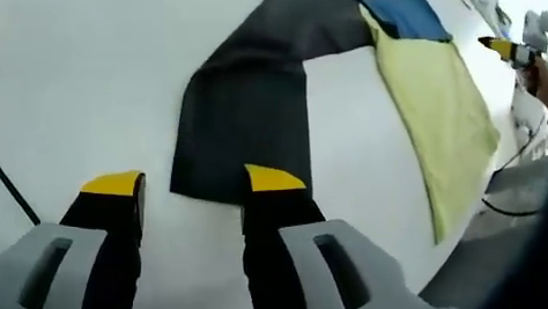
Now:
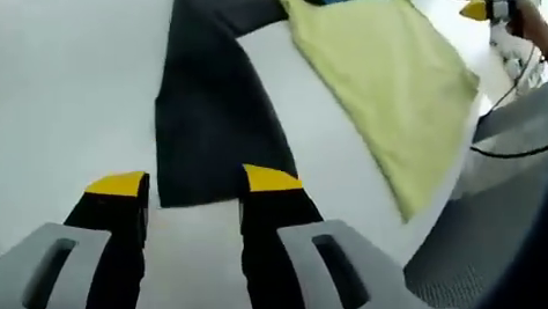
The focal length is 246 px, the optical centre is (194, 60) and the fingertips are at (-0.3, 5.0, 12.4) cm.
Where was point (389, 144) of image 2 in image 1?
[436, 172]
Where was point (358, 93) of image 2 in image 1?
[420, 124]
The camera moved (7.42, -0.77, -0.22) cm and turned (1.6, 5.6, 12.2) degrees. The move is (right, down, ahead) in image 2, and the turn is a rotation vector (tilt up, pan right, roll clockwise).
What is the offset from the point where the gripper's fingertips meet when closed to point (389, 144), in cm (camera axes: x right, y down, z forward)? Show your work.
Same point in image 1: (436, 172)
Lens distortion: too large to triangulate
Depth by eye ≈ 15.1 cm
Right of the camera ≈ 16.7 cm
Down from the camera ≈ 7.2 cm
From the fingertips = (right, down, depth) - fingertips = (16.7, 7.2, 15.1) - (-0.3, 5.0, 12.4) = (17.0, 2.2, 2.7) cm
If I closed now, would that point be between the fingertips? no
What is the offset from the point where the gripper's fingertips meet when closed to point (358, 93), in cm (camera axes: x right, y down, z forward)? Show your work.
Same point in image 1: (420, 124)
Lens distortion: too large to triangulate
Depth by eye ≈ 18.7 cm
Right of the camera ≈ 15.1 cm
Down from the camera ≈ 3.0 cm
From the fingertips = (right, down, depth) - fingertips = (15.1, 3.0, 18.7) - (-0.3, 5.0, 12.4) = (15.4, -2.0, 6.3) cm
If I closed now, would that point be between the fingertips? no
